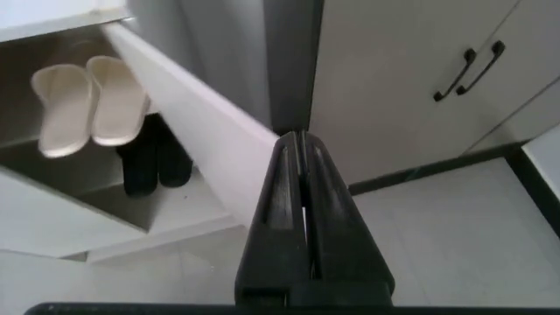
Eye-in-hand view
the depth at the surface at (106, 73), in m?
approximately 0.481 m

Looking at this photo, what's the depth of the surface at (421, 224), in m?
approximately 0.943 m

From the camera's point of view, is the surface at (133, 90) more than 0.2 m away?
yes

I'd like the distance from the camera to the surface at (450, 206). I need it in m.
approximately 0.960 m

